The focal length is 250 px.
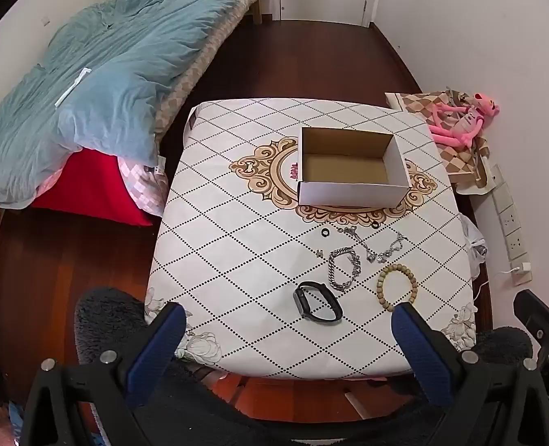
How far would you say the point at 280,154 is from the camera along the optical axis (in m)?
0.475

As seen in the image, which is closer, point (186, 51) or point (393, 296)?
point (393, 296)

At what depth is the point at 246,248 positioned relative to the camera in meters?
0.395

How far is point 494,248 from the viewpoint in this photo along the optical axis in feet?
2.144

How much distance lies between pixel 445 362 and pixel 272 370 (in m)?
0.308

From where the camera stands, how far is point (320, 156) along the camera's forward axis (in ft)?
1.539

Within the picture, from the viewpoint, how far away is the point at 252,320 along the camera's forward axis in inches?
13.62

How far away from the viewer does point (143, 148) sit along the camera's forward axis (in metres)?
0.477

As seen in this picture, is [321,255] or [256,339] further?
[321,255]

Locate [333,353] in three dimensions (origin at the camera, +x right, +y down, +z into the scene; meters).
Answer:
(0.083, 0.188, 0.318)

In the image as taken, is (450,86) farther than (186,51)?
Yes

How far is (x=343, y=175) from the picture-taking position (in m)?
0.447

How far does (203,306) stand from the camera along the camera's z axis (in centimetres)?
35.6

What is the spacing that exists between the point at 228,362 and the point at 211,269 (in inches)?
5.78

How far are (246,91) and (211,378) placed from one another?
4.469ft

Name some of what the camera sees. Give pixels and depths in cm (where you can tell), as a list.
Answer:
- silver chain bracelet [343, 269]
- wooden bead bracelet [397, 286]
- patterned table [244, 239]: 40.1 cm
- blue duvet [93, 88]: 39.2 cm
- pink plush toy [464, 121]: 69.7 cm
- tiny earring [318, 253]: 38.4 cm

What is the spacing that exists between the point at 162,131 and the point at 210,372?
58.0cm

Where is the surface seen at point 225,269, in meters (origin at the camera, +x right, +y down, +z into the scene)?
(-0.077, 0.071, 0.381)
